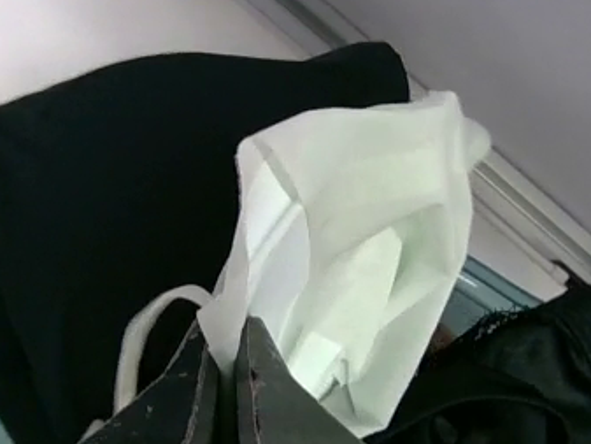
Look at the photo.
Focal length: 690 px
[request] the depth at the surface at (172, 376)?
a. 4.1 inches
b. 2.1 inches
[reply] a. 4.1 inches
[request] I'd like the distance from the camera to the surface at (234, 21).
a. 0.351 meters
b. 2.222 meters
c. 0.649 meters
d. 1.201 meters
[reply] a. 0.351 meters
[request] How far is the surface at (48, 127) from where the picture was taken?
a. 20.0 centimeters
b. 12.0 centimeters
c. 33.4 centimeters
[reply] a. 20.0 centimeters
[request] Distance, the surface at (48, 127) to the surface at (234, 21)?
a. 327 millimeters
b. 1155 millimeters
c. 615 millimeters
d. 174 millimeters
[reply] d. 174 millimeters
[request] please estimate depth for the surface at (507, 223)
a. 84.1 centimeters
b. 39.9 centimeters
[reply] b. 39.9 centimeters
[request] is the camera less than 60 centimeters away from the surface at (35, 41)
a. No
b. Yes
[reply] b. Yes
